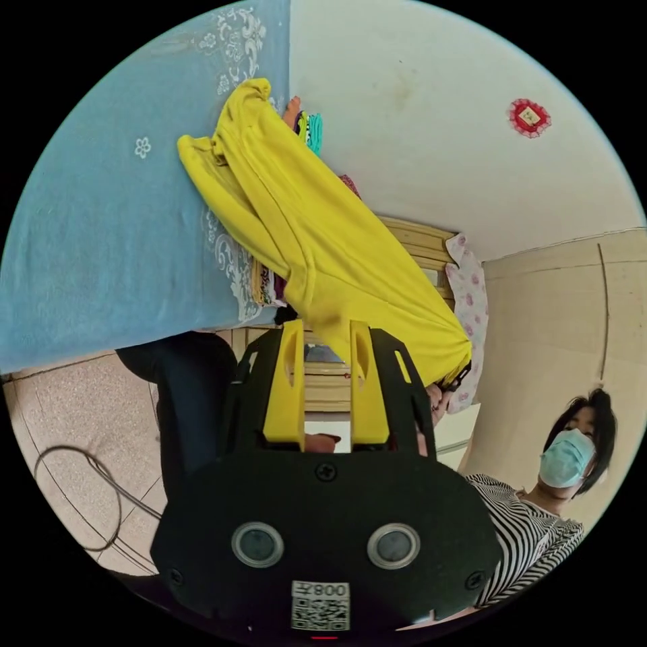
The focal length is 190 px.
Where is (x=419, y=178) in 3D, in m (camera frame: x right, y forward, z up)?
(0.759, 1.154, 1.229)

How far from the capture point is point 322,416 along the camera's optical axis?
1.896 m

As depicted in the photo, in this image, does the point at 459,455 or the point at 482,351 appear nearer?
the point at 482,351

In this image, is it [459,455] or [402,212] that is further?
[459,455]

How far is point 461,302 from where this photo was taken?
1.903 m

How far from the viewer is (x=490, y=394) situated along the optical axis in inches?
89.67

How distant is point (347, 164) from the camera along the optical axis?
3.623 ft

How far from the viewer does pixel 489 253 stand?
217.4cm

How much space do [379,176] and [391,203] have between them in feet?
1.466

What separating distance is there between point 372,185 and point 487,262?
8.308 ft

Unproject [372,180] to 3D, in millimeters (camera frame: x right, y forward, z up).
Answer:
(384, 1290, 1248)

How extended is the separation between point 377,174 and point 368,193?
10.86 inches

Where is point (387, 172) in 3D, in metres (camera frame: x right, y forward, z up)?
(0.485, 1.162, 1.242)

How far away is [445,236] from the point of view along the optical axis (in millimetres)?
1909

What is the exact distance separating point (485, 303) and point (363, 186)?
2.033 m

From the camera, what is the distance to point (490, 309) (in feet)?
7.920

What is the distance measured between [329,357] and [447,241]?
1.920m

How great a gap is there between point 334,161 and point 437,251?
1546 mm

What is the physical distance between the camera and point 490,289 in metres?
2.401

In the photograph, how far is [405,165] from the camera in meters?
1.037
